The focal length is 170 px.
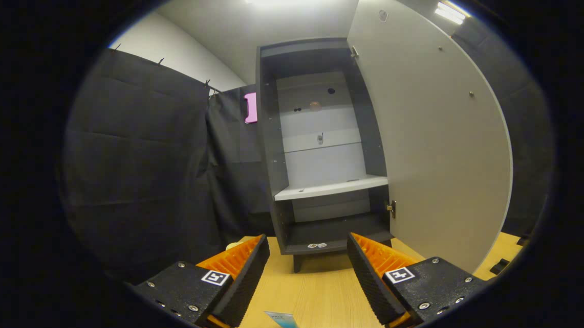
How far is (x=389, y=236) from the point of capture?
387mm

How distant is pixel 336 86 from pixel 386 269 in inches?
31.64

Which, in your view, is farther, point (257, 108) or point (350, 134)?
point (350, 134)

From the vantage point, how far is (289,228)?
0.570m

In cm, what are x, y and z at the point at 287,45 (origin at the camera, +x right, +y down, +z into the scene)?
(-3.3, -50.4, 45.7)

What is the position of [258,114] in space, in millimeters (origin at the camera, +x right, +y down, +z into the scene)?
(-102, -166, 457)

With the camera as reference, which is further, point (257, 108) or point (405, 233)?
point (257, 108)

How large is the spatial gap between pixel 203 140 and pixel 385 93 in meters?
1.089

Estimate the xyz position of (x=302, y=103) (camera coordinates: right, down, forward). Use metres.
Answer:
(0.043, -0.315, 0.702)

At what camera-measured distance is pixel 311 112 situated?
0.697 m

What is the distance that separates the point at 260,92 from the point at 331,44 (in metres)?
0.358

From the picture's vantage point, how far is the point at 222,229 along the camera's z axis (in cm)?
92.5

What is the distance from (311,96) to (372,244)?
0.734 m

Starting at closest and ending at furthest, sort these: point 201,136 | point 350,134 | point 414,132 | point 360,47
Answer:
point 414,132
point 360,47
point 350,134
point 201,136

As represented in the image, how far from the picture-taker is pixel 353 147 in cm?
67.3

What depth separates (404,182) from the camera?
33.3 centimetres

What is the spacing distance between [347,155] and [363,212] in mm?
299

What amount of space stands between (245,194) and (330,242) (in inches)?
25.79

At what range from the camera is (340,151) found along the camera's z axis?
0.681 meters

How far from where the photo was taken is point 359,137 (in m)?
0.669

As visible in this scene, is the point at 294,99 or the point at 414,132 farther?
the point at 294,99

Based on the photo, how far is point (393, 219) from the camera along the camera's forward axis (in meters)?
0.392

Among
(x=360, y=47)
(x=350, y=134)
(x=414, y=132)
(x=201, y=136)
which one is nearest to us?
(x=414, y=132)
